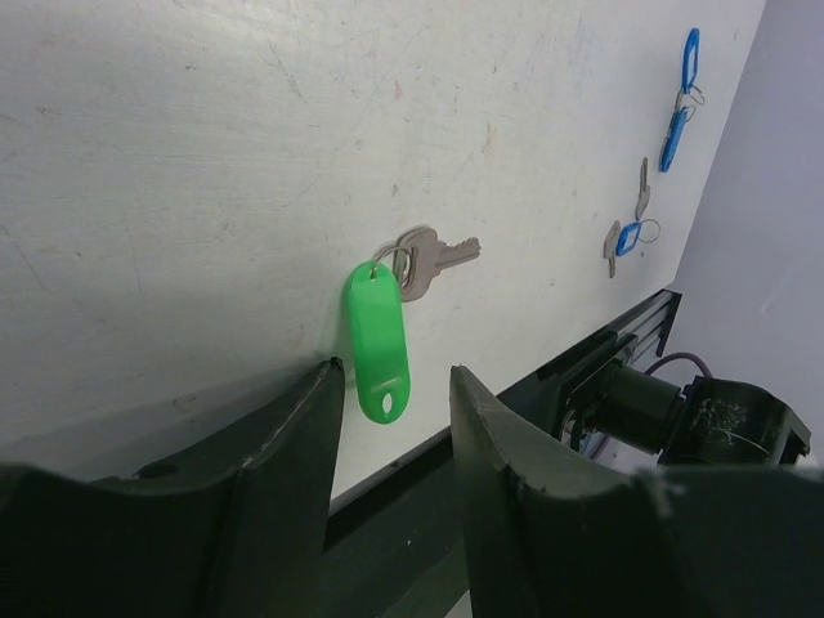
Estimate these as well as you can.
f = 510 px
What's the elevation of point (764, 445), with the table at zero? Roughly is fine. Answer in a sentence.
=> It's 13 cm up.
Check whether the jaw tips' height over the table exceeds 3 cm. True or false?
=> False
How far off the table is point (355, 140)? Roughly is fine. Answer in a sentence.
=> It's 0 cm up.
